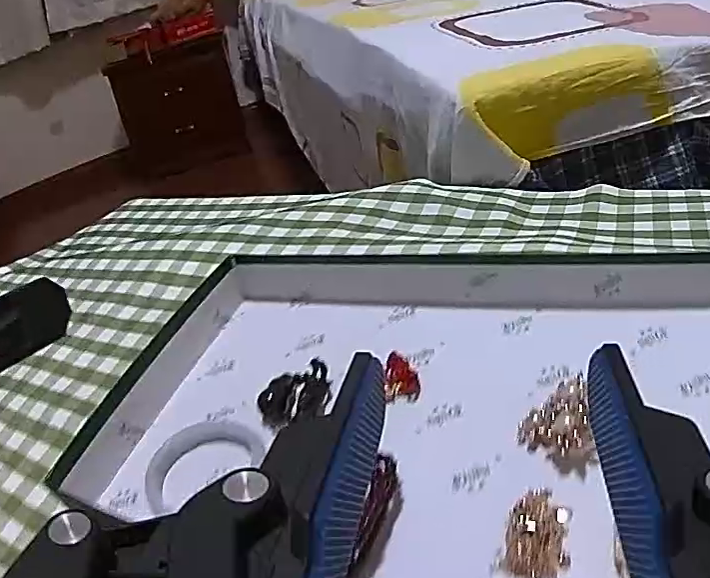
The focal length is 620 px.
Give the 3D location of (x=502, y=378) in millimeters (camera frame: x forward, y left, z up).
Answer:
(304, -74, -46)

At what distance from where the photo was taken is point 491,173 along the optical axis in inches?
20.45

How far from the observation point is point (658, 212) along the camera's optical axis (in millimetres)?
427

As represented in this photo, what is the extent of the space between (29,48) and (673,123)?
7.585ft

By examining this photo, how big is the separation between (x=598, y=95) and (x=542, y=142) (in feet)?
0.237

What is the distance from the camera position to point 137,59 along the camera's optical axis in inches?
76.31

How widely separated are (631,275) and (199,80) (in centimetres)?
200.2

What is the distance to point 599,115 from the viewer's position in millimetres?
520

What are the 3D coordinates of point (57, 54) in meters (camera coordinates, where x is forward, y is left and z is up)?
(2.149, 1.254, 0.882)

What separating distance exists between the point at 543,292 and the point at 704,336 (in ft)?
0.310

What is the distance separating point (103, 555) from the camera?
7.5 cm

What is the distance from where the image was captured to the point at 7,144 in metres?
2.277

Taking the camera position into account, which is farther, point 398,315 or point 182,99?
point 182,99

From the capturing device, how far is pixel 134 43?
1.961 meters

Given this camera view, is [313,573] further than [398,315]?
No

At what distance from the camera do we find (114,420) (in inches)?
12.44

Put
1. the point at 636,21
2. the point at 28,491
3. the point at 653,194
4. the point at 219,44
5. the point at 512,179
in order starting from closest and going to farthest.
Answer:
the point at 28,491 < the point at 653,194 < the point at 512,179 < the point at 636,21 < the point at 219,44

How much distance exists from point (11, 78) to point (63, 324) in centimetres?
253.8

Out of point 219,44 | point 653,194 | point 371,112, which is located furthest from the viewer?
point 219,44

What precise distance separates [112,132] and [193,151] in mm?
499

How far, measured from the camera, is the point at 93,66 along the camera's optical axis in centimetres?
221.7

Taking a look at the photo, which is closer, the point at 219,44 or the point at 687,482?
the point at 687,482

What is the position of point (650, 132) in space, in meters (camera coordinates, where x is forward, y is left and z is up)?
(0.532, -0.285, 0.150)
